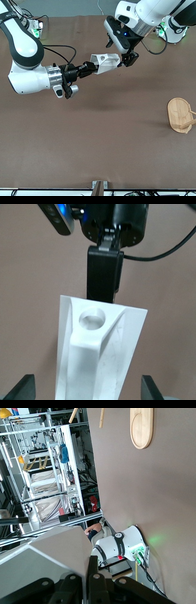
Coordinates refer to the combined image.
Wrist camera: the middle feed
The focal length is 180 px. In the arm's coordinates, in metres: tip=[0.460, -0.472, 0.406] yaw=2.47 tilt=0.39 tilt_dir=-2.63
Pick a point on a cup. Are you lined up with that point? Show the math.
Cup: pixel (98, 362)
Going straight down, the gripper lands at: (86, 384)
Gap right in the picture ~ 0.009 m
Gap up in the picture ~ 0.020 m
Picture right, in the arm's axes = (cos(yaw), sin(yaw)) = (cos(2.47), sin(2.47)) = (-0.783, 0.622)
Picture up, in the arm's axes = (-sin(yaw), cos(yaw)) = (-0.622, -0.783)
Move = gap right * picture right + gap up * picture up = 0.009 * (-0.783, 0.622) + 0.020 * (-0.622, -0.783) = (-0.019, -0.010) m
Target = tip + move = (0.460, -0.472) + (-0.019, -0.010) = (0.441, -0.482) m
Distance to move = sqrt((-0.019)**2 + (-0.010)**2) = 0.021 m
Lined up (within 0.02 m)? 0.021 >= 0.02, so no
